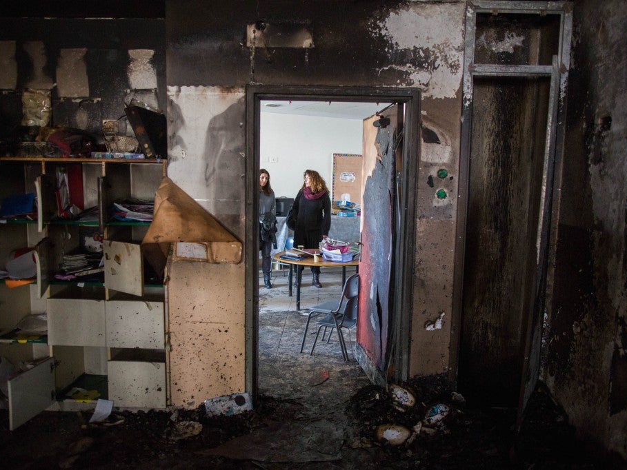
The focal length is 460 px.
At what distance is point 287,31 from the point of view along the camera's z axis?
293 centimetres

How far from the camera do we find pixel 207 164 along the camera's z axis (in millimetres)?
3031

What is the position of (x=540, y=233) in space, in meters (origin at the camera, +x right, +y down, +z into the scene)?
(1.49, -0.01, 3.01)

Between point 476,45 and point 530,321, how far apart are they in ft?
6.06

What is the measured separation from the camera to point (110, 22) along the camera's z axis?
129 inches

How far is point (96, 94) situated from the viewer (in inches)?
131

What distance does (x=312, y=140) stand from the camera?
29.8 feet

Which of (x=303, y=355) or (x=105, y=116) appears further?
(x=303, y=355)

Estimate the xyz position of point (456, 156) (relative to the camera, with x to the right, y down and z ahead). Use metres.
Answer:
(0.94, -0.51, 3.01)

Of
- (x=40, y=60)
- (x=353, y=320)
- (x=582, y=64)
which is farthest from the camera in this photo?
(x=353, y=320)

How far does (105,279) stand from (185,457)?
49.8 inches

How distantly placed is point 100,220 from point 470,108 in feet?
8.20

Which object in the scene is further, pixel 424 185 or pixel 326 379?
pixel 326 379

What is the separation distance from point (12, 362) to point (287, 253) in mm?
2843

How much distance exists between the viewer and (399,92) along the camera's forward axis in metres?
2.96

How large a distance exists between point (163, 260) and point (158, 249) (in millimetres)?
100

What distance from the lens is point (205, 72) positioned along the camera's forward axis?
2.97 metres

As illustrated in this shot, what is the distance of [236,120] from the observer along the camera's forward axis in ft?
9.85

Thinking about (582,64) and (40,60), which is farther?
(40,60)

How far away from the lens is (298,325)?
5141 millimetres

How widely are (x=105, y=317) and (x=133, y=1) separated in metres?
2.10

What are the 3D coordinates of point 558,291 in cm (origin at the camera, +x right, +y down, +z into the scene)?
(160, 37, 299)

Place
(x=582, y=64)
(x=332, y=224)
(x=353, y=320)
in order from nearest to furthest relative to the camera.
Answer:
(x=582, y=64), (x=353, y=320), (x=332, y=224)
